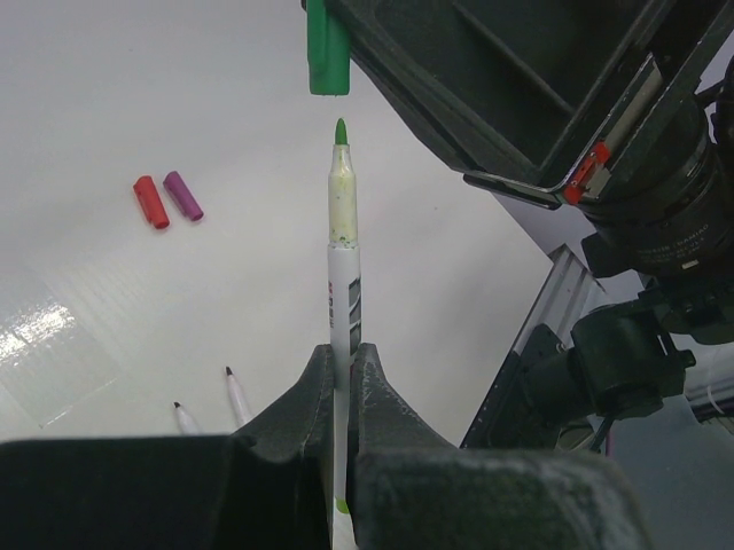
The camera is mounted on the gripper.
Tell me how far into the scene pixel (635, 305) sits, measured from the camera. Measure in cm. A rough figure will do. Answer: 37 cm.
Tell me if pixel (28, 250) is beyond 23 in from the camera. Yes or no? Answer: No.
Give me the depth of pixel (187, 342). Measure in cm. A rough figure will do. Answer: 30 cm.
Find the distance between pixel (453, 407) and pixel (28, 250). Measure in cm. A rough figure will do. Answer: 34 cm.
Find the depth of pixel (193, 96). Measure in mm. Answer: 411 mm.
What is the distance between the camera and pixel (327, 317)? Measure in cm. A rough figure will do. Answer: 37 cm.
